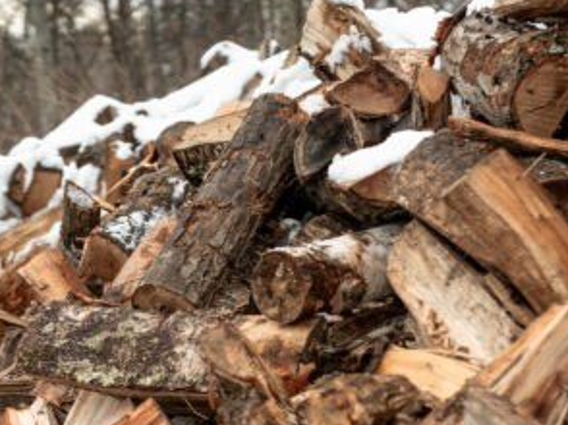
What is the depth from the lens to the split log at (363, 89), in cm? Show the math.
Edges: (326, 92), (411, 92)
Real size parallel to the image plane: about 28.2 cm
Size in the image = 411 - 326 = 85 px
Focal length: about 1080 px
Depth = focal length * real size / size in the image = 1080 * 28.2 / 85 = 358.3 cm
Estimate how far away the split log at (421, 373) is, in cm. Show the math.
Edges: (382, 356), (467, 384)
Real size parallel to the image plane: about 21.1 cm
Size in the image = sqrt((467 - 382)^2 + (384 - 356)^2) = 89 px
Depth = focal length * real size / size in the image = 1080 * 21.1 / 89 = 256.0 cm
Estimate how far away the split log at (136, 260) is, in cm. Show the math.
Edges: (167, 217), (114, 304)
Real size parallel to the image plane: about 36.9 cm
Size in the image = sqrt((167 - 114)^2 + (304 - 217)^2) = 102 px
Depth = focal length * real size / size in the image = 1080 * 36.9 / 102 = 390.7 cm
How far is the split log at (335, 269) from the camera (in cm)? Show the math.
Edges: (250, 292), (387, 263)
Real size parallel to the image plane: about 37.4 cm
Size in the image = sqrt((387 - 250)^2 + (292 - 263)^2) = 140 px
Depth = focal length * real size / size in the image = 1080 * 37.4 / 140 = 288.5 cm
